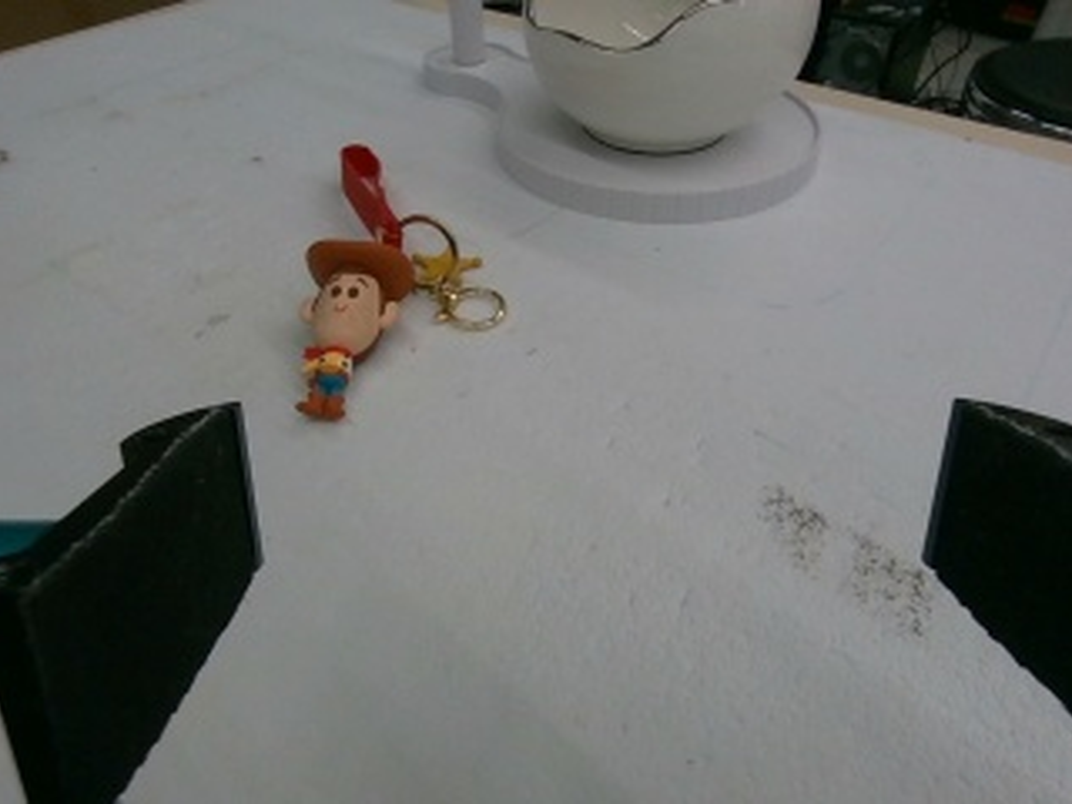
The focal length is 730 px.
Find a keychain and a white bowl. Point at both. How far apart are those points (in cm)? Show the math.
Keychain: at (366, 276), depth ≈ 26.4 cm
White bowl: at (661, 72), depth ≈ 29.9 cm
Offset across the image ≈ 14.6 cm
Depth offset = 29.9 - 26.4 = 3.5 cm
Total distance = √(offset across the image² + depth offset²) = √(14.6² + 3.5²) = 15.0 cm
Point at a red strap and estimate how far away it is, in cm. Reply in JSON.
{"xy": [363, 179], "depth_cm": 33.0}
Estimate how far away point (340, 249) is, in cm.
26.4
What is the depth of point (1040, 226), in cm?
31.6
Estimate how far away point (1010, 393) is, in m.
0.240
